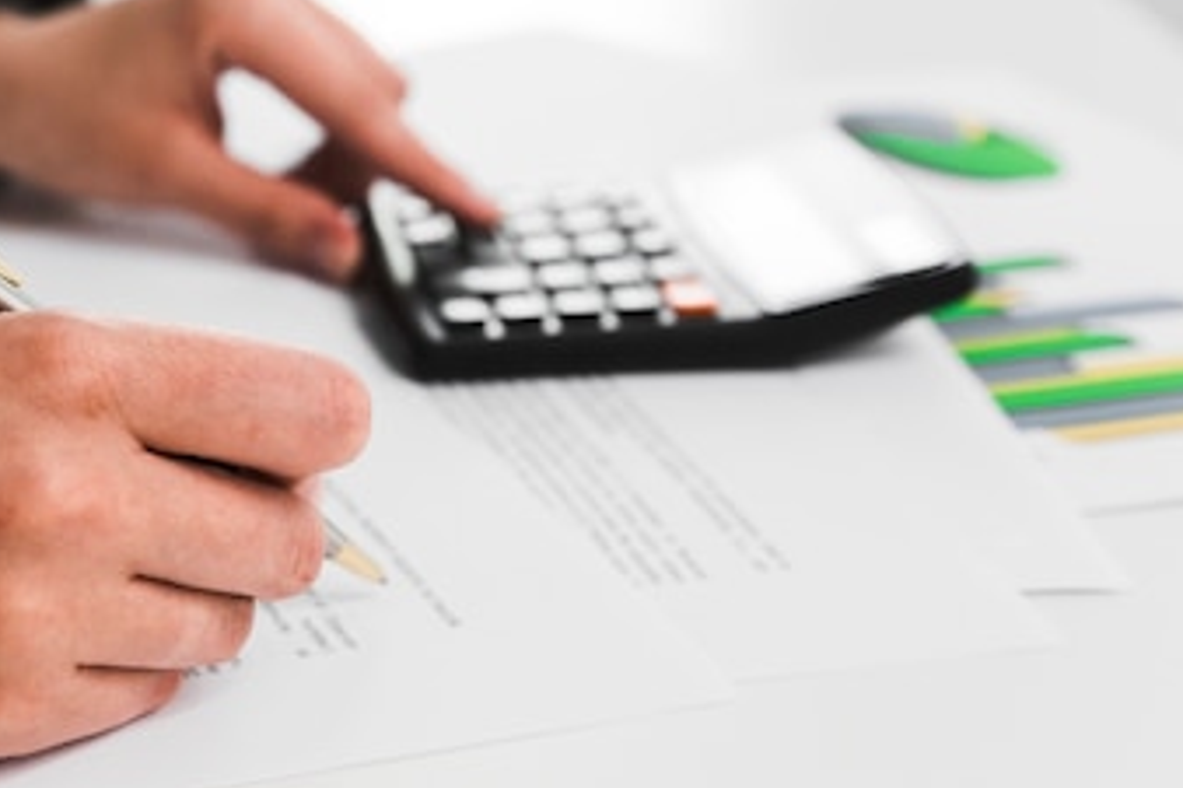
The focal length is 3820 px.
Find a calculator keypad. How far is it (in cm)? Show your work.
Position in the image: (554, 264)
Endpoints: (411, 253), (715, 285)
Size in pixels = √((715 − 411)² + (285 − 253)²) = 306 px
Real size ≈ 6.1 cm
Distance from the camera = focal length × real size ÷ size in pixels = 3820 × 6.1 ÷ 306 = 76.2 cm
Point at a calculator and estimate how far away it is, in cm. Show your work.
Position in the image: (663, 267)
Endpoints: (362, 295), (950, 239)
Size in pixels = √((950 − 362)² + (295 − 239)²) = 591 px
Real size ≈ 11.7 cm
Distance from the camera = focal length × real size ÷ size in pixels = 3820 × 11.7 ÷ 591 = 75.6 cm
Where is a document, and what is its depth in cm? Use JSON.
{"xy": [687, 474], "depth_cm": 69.5}
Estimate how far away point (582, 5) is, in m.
0.991
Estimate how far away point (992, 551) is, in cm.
66.9
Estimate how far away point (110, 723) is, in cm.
61.2
